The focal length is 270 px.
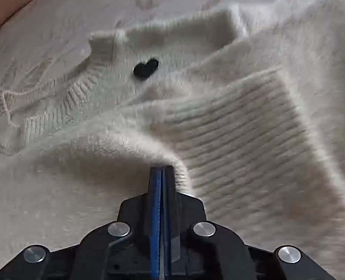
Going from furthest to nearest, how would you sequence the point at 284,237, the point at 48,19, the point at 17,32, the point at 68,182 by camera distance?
the point at 17,32
the point at 48,19
the point at 68,182
the point at 284,237

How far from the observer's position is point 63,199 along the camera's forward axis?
0.492 feet

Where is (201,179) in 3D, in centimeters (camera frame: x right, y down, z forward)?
(1.3, 1.7, 11.9)

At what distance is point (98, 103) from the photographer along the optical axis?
203 millimetres

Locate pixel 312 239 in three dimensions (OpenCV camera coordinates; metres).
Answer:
(0.056, 0.041, 0.093)

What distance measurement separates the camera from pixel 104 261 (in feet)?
0.218

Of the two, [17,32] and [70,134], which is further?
[17,32]

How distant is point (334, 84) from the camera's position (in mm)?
114

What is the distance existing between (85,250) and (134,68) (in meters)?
0.157

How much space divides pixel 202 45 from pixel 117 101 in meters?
0.074

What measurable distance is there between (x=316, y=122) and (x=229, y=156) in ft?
0.143

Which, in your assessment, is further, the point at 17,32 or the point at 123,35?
the point at 17,32

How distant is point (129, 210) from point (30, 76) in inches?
10.60

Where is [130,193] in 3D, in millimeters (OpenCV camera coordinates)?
(-21, 27, 131)

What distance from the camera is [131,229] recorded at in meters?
0.081

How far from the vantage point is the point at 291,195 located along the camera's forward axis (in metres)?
0.101

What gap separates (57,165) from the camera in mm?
159

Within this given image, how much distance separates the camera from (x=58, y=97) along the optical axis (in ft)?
0.773

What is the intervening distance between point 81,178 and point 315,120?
12.7 centimetres

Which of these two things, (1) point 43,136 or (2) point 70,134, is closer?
(2) point 70,134

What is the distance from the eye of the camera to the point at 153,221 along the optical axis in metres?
0.087

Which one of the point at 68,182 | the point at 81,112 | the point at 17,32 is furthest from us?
the point at 17,32
